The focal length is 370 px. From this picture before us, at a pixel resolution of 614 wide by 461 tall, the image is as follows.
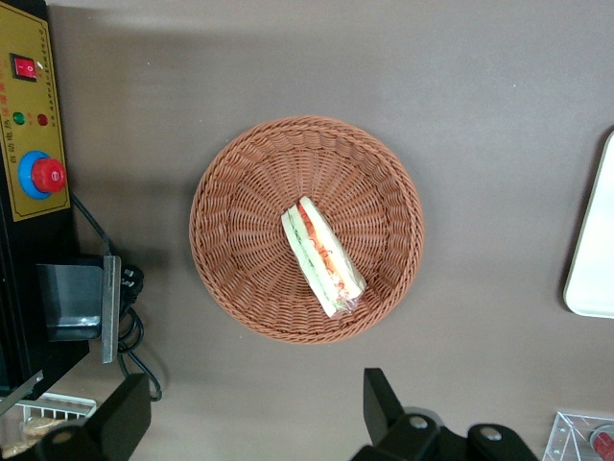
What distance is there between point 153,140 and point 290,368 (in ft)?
1.27

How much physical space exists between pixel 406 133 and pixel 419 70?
76 millimetres

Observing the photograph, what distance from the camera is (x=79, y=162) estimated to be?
51.2 cm

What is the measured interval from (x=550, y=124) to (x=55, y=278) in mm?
665

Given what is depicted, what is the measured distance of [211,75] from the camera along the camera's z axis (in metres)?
0.48

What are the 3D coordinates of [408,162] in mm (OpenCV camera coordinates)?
(130, -96, 491)

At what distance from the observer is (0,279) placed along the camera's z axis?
1.333 ft

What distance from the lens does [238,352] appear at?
0.57 meters

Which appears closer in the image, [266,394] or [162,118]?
[162,118]

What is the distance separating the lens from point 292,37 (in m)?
0.46

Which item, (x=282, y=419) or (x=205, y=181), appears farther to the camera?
(x=282, y=419)

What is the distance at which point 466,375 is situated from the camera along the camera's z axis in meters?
0.57

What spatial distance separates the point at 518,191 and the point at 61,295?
0.62 m

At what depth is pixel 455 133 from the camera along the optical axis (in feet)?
1.57

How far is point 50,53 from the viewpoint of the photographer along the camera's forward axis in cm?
46.5

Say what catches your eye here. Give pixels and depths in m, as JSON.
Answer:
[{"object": "round brown basket", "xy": [241, 173], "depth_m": 0.484}]

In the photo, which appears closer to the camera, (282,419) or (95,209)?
(95,209)

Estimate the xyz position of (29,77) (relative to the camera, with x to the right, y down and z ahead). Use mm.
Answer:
(-328, -185, 434)
